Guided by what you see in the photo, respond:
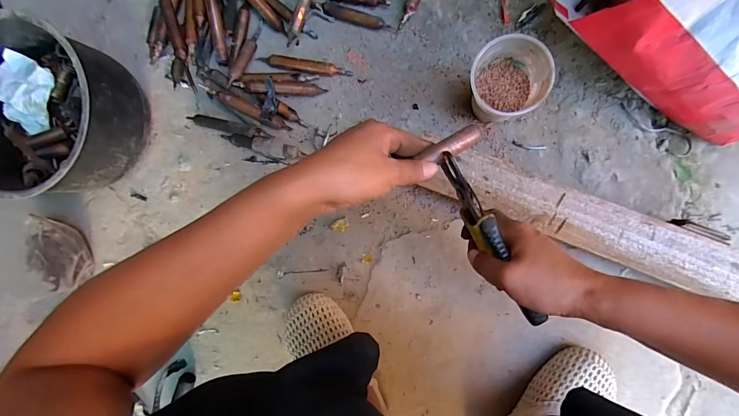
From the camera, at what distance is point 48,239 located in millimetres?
560

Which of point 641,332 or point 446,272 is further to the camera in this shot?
point 446,272

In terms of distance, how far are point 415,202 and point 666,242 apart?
325mm

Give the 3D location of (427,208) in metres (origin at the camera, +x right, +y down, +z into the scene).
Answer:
(0.087, 0.000, 0.553)

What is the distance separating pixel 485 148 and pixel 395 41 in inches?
8.35

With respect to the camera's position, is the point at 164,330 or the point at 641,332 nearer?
the point at 164,330

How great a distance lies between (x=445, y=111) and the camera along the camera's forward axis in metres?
0.55

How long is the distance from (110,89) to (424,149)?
43.3 centimetres

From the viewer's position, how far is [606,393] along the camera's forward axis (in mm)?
495

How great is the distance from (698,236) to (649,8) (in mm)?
289

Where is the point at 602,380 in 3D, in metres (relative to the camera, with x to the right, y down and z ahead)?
(0.312, 0.230, 0.493)

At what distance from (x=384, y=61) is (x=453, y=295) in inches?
14.44

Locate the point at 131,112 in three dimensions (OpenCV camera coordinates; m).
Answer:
(-0.330, -0.133, 0.511)

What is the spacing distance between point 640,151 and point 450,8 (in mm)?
340

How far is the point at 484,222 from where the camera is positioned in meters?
0.33

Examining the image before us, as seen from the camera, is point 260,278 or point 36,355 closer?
point 36,355

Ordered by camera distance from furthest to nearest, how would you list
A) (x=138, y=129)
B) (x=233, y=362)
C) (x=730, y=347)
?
(x=233, y=362)
(x=138, y=129)
(x=730, y=347)

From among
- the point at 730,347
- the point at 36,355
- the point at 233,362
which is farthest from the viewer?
the point at 233,362

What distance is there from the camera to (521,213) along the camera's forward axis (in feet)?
1.60

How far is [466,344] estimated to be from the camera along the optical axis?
541 millimetres

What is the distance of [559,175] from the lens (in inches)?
20.76

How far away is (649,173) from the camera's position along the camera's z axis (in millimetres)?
518

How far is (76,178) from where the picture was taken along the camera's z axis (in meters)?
0.50
